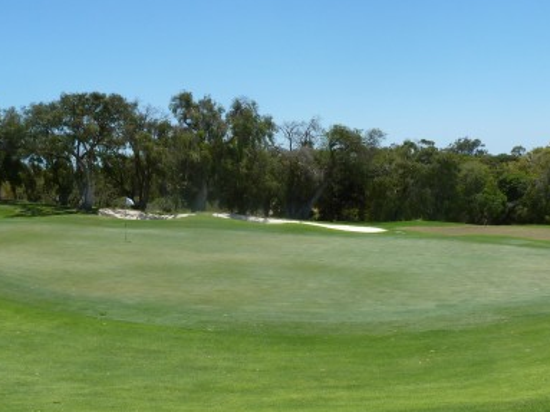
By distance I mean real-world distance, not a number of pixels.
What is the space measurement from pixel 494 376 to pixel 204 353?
20.7ft

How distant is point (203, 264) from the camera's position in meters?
30.4

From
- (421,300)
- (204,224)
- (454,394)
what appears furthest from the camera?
(204,224)

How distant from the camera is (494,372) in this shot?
623 inches

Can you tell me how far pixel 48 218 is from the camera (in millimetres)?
58321

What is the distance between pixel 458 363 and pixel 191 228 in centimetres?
3126

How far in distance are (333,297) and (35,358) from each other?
10251 mm

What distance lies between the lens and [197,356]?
1756 cm

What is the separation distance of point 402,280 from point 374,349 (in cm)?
936

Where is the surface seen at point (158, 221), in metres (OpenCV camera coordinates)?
(-8.56, 1.16, 58.17)

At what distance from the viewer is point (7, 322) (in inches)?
815

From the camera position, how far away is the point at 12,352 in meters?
17.7

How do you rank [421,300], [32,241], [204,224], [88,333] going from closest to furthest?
[88,333], [421,300], [32,241], [204,224]

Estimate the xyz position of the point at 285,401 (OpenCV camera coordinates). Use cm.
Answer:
(17, 333, 1353)

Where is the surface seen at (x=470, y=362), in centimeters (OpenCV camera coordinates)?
(412, 331, 1696)

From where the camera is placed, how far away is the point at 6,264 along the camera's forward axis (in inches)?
1164

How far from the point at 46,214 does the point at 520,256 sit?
4380 cm

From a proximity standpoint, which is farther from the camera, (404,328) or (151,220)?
(151,220)

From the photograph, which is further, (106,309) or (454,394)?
(106,309)

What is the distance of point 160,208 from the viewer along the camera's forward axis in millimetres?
71089

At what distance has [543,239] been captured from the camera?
52615mm

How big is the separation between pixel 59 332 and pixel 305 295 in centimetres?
830

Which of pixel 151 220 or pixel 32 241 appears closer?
pixel 32 241
